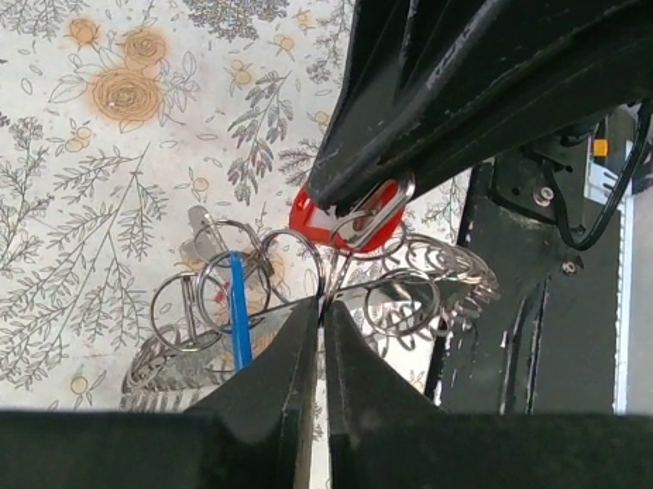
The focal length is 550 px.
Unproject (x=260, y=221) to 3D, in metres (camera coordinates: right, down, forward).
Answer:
(-0.041, -0.014, 0.337)

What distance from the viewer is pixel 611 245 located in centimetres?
39.7

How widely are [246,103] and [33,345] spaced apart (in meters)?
0.20

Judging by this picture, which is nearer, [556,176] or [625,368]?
[625,368]

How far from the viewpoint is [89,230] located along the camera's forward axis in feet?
1.01

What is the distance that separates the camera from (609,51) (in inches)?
3.57

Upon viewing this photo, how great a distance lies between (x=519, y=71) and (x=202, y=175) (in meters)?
0.27

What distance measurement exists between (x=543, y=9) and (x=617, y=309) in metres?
0.35

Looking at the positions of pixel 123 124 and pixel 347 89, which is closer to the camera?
pixel 347 89

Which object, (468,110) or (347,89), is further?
(347,89)

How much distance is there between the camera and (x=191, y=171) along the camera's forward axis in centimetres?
33.8

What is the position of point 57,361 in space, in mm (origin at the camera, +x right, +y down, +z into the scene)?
(-136, 59, 277)

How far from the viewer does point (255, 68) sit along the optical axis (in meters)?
0.38

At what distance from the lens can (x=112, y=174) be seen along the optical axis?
1.063 ft

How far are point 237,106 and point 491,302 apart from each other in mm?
211

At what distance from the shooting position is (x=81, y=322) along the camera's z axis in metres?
0.29

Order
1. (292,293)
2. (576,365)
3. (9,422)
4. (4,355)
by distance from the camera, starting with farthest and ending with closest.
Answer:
1. (576,365)
2. (292,293)
3. (4,355)
4. (9,422)

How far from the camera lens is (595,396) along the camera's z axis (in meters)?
0.35

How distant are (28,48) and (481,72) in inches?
13.31

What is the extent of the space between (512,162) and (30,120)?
320mm

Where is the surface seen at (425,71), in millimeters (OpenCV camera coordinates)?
(21, -36, 113)

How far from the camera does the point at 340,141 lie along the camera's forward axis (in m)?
0.13

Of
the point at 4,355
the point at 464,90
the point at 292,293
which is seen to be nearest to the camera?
the point at 464,90
